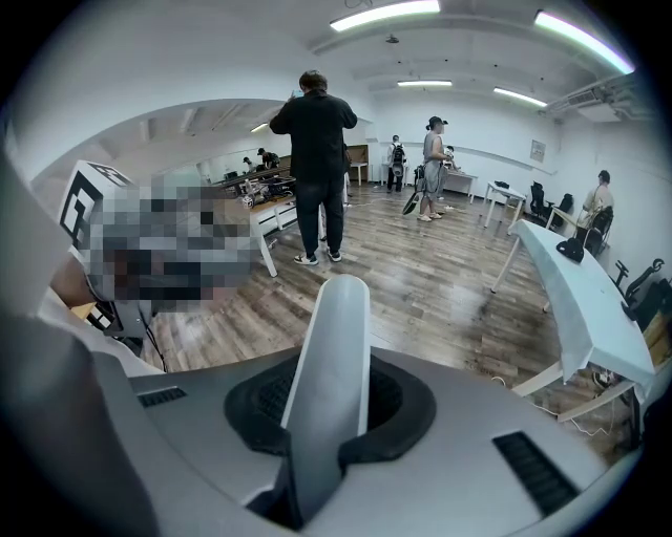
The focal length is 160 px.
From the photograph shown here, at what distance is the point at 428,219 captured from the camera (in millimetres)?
2484

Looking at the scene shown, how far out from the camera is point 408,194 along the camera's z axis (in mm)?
3954

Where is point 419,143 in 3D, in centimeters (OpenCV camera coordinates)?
(267.7, -382.7, 385.4)

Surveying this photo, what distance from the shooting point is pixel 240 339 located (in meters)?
1.106

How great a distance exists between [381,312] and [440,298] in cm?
57.0

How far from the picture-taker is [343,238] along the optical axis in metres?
2.217

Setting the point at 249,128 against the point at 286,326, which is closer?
the point at 286,326

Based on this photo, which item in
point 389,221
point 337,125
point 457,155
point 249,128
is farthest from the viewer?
point 249,128

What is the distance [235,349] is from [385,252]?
181.9cm

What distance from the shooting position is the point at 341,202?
147.6 cm

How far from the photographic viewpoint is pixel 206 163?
4874 mm

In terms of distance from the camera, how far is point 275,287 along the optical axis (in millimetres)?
1550

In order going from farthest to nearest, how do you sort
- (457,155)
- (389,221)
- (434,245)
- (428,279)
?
1. (457,155)
2. (389,221)
3. (434,245)
4. (428,279)

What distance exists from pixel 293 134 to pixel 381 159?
5.015 metres

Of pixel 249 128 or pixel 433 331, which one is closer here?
pixel 433 331

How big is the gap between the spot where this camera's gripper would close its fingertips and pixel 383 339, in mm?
1103

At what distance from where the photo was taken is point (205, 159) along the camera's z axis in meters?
4.767

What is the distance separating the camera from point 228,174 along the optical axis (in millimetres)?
4966

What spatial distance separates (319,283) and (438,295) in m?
1.124

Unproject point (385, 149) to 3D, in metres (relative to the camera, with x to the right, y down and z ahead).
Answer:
(1.769, -3.937, 4.515)

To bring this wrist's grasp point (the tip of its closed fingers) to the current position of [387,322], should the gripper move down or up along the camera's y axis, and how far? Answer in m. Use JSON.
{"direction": "down", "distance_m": 0.383}

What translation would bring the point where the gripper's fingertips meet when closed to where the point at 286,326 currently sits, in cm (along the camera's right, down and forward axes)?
(-37.0, 43.3, 108.1)

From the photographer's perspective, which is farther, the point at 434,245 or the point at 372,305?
the point at 434,245

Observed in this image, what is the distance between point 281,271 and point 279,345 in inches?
35.19

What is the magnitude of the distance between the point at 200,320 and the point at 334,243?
62.93 inches

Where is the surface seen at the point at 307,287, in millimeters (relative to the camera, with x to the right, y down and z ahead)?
(-256, 216, 1514)

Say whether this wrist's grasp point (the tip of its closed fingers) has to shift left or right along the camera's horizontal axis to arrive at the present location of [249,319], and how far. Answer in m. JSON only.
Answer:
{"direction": "left", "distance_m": 0.730}
